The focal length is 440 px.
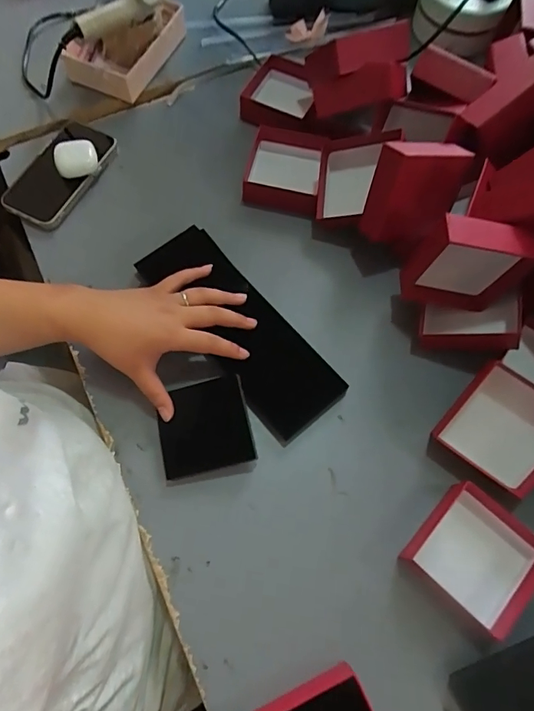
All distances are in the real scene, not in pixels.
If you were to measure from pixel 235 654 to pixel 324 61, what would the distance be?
1.970 feet

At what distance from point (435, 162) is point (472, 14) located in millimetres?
349

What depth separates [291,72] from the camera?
600 mm

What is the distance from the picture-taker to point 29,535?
0.825 ft

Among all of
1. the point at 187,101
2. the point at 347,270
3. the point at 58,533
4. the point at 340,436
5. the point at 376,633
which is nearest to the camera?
the point at 58,533

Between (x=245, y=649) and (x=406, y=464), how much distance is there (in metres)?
0.216

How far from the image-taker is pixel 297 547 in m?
0.393

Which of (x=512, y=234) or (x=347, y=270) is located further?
(x=347, y=270)

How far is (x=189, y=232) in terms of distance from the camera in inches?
19.42

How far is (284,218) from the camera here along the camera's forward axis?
1.742 ft

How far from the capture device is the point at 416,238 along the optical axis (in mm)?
472

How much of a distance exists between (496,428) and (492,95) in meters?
0.350

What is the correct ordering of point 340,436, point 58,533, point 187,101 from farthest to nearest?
point 187,101 > point 340,436 > point 58,533

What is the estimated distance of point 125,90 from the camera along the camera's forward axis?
56.7cm

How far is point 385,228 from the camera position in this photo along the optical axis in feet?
1.575

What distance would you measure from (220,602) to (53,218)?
1.475 ft

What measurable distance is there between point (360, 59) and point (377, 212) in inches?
6.38

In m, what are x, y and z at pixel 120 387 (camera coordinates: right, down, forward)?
(-0.149, 0.033, 0.437)

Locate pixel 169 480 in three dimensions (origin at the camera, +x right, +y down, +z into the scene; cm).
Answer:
(-9.2, 11.9, 40.7)

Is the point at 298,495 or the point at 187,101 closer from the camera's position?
the point at 298,495

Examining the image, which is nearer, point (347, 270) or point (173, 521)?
point (173, 521)

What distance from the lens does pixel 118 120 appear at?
0.583 metres

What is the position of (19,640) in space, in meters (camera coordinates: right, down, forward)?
(-0.128, 0.147, 0.216)
